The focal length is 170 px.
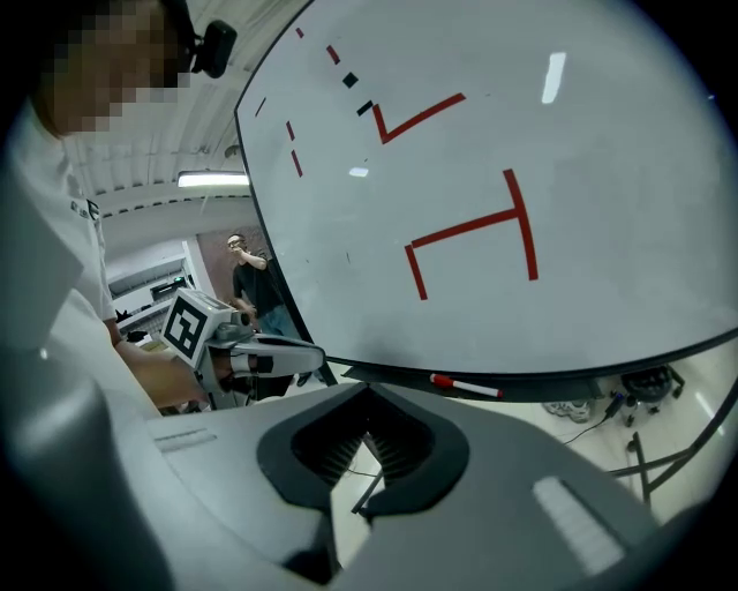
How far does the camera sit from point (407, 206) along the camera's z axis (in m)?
0.208

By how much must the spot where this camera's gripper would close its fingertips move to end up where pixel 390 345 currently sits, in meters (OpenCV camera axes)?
(0.044, 0.040, 0.213)

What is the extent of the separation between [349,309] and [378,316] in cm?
6.8

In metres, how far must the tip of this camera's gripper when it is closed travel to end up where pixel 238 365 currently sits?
0.153

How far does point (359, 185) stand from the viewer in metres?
0.232

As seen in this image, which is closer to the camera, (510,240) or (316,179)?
(510,240)

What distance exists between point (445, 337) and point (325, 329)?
0.289m

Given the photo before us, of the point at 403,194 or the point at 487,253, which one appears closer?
the point at 487,253

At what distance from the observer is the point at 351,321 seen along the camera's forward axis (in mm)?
356

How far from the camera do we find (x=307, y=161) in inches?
10.30

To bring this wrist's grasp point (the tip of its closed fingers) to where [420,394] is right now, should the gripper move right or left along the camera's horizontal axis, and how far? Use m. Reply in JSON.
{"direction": "right", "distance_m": 0.035}

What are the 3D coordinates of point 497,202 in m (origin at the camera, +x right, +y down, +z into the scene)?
(0.137, -0.101, 0.150)

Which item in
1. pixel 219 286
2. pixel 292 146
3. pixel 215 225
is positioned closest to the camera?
pixel 292 146

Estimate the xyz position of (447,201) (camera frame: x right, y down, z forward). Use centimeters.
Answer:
(9.0, -11.1, 17.9)

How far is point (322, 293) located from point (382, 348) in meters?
0.175

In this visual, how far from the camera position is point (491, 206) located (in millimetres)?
155

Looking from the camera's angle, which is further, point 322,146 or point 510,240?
point 322,146

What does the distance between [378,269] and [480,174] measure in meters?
0.186

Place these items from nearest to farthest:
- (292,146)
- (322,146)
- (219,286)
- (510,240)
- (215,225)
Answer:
(510,240) < (322,146) < (292,146) < (215,225) < (219,286)

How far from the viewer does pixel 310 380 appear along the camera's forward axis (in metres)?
1.990

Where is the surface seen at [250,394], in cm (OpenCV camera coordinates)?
(-15.5, 12.6, 18.1)

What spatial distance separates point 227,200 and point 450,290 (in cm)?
357.7

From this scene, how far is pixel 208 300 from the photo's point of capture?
17.9 centimetres

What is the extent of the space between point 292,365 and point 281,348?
23 millimetres

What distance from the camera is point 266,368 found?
0.167 metres

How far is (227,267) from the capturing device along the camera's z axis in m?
3.449

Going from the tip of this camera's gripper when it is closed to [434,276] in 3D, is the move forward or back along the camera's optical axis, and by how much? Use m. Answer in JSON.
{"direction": "forward", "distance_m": 0.118}
